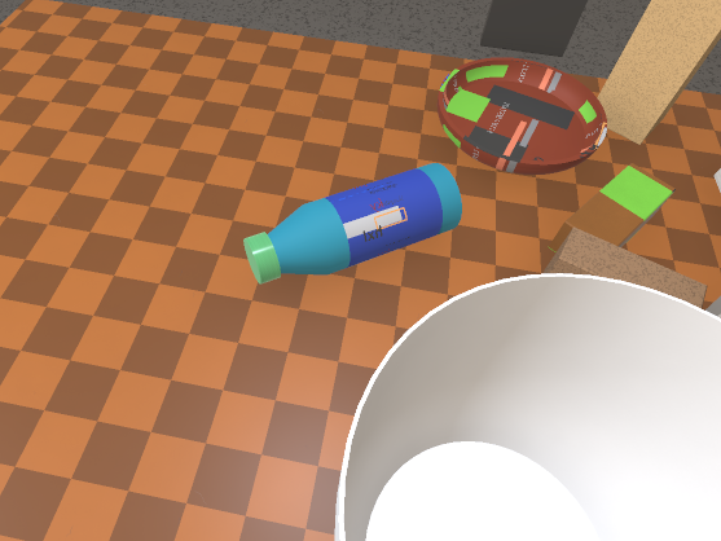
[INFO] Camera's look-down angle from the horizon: 54°
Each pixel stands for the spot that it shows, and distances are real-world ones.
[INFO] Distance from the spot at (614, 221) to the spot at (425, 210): 12.9 cm
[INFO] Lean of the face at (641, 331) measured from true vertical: 1°
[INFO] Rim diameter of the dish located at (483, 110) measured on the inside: 12.8 cm
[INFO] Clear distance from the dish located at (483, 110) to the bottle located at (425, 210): 5.4 cm
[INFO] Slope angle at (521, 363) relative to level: 84°
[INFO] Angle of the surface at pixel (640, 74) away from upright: 0°
